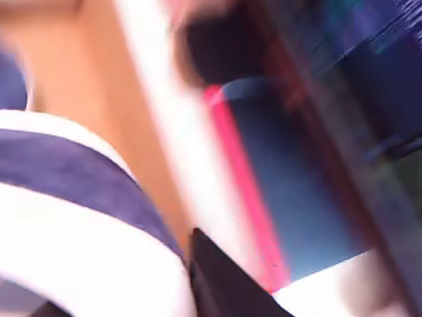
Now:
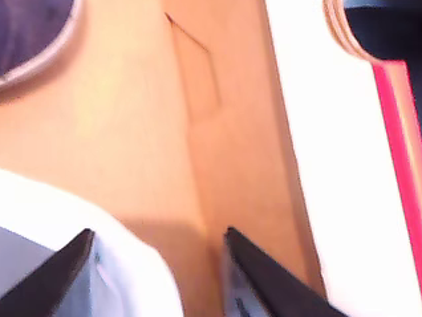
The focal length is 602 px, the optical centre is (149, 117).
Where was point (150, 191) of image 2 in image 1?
hidden
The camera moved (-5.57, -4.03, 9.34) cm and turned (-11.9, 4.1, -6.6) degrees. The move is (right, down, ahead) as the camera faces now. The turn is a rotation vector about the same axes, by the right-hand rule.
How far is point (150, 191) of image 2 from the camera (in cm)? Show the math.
Match in image 1: hidden, so can't triangulate
Estimated depth ~ 23.1 cm
